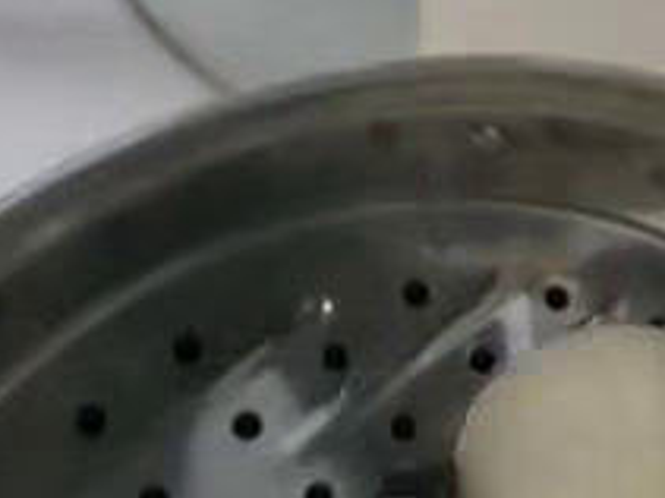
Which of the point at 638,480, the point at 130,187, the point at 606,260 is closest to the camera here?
the point at 130,187

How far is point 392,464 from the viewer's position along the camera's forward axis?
24.6 cm

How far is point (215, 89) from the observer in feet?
1.394

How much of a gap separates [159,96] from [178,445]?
0.684ft

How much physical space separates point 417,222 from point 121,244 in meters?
0.072

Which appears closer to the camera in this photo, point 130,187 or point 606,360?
point 130,187

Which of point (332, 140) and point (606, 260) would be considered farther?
point (606, 260)

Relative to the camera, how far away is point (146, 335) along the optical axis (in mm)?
248

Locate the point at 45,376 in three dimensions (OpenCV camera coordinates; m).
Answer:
(-0.060, 0.028, 0.244)

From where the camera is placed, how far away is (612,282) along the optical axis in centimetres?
25.3

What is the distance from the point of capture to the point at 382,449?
9.71 inches

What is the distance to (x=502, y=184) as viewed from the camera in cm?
24.2

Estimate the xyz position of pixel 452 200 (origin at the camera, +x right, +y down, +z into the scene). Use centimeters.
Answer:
(2.9, -1.2, 25.2)

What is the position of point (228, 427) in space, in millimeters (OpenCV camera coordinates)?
(-22, 40, 247)

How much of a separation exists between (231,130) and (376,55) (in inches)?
9.53

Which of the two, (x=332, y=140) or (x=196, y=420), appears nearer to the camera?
(x=332, y=140)

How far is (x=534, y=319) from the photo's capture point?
25.5cm

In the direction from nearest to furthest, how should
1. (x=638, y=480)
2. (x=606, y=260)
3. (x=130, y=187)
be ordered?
(x=130, y=187) → (x=638, y=480) → (x=606, y=260)

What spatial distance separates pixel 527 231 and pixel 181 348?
86 mm

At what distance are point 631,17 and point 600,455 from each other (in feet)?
0.326

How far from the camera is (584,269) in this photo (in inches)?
10.00

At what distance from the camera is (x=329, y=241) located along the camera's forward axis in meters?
0.255

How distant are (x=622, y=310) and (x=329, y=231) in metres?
0.075
